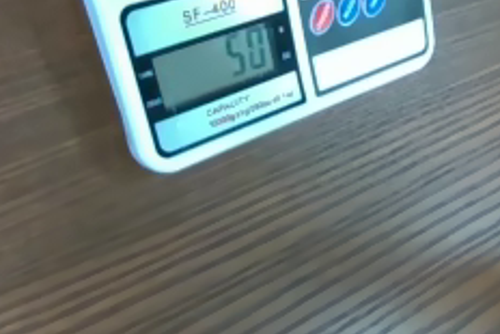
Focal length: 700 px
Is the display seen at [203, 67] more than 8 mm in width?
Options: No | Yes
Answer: Yes
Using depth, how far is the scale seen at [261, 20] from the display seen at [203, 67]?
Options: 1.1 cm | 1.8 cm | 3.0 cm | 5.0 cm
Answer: 3.0 cm
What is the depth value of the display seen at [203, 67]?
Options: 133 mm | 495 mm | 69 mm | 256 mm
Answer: 256 mm
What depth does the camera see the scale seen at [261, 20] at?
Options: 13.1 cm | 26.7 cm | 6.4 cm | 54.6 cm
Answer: 26.7 cm
